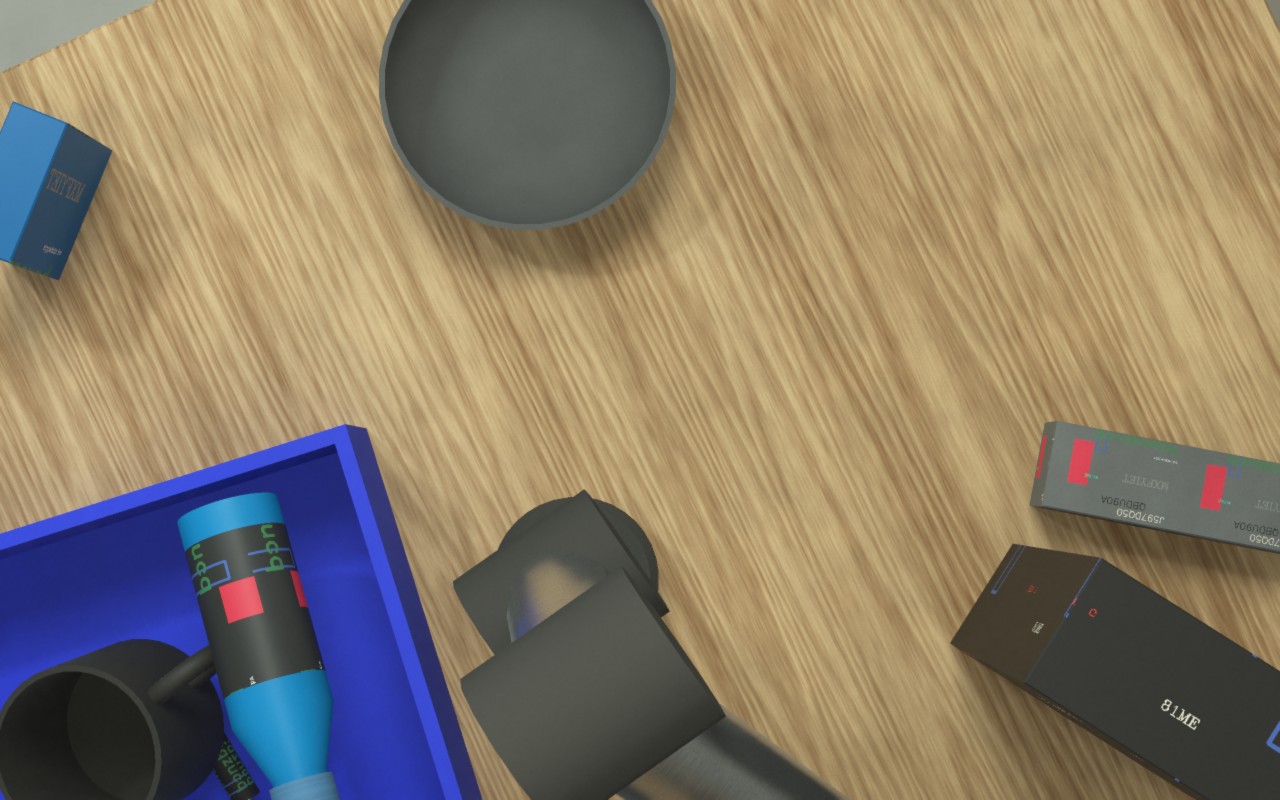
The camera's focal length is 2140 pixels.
[INFO] the spot at x=518, y=477 compared to the box at pixel x=1131, y=671, nearer: The box at pixel x=1131, y=671
[INFO] the bottle at pixel x=263, y=641 observed depth: 38.6 inches
[INFO] distance camera to the mug at pixel x=106, y=730: 42.5 inches
[INFO] distance camera to the spot at x=493, y=148: 43.2 inches
[INFO] range the bowl at pixel x=527, y=103 to the spot at x=62, y=531: 12.4 inches
